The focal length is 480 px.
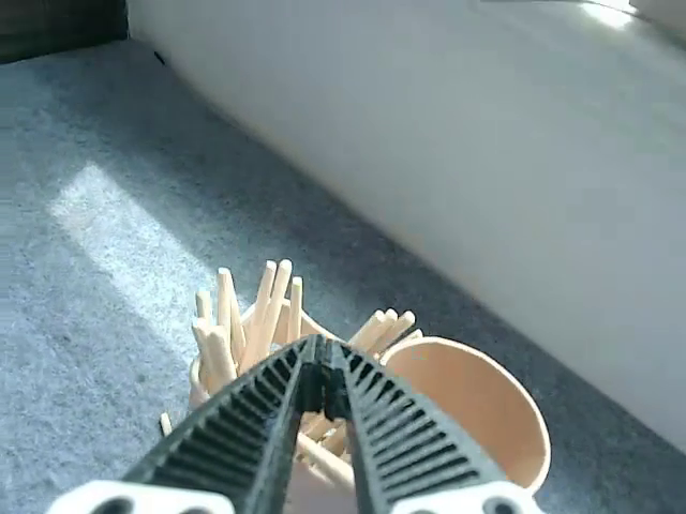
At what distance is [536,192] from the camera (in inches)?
15.79

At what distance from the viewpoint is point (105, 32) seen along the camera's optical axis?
2.103ft

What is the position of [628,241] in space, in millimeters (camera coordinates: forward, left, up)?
(372, -209, 12)

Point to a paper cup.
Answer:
(472, 411)

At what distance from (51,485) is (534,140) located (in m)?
0.417

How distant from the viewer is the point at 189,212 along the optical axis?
0.491 m

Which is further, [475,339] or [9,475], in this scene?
[475,339]

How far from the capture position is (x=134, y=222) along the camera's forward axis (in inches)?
18.36

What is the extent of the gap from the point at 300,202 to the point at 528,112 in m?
0.259

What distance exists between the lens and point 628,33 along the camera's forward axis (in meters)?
0.280

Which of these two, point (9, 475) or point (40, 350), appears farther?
point (40, 350)

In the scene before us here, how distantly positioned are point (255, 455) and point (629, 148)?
344 millimetres

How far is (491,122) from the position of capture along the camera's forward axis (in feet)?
1.308

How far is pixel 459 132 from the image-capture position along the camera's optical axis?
42.1 centimetres

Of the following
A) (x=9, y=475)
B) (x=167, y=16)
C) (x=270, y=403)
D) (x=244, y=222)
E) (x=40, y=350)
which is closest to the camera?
(x=270, y=403)

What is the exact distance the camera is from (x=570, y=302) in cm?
43.1

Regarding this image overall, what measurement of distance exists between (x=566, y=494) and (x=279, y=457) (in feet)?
1.223

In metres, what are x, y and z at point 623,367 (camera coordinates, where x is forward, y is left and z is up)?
(0.430, -0.237, -0.098)
